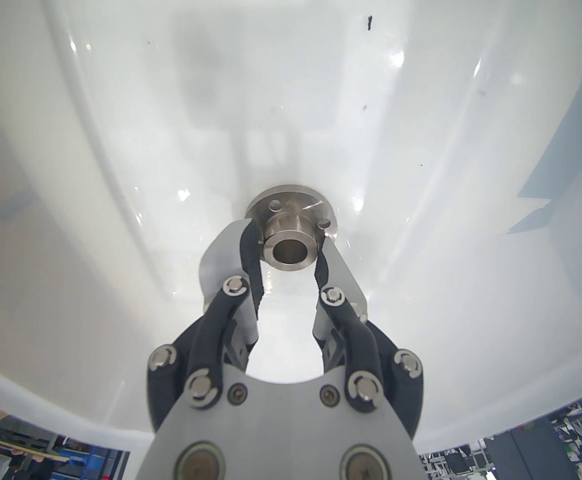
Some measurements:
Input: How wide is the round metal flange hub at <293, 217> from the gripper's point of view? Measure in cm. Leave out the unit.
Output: 4.2
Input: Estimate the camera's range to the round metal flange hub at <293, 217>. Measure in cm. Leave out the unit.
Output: 12.1
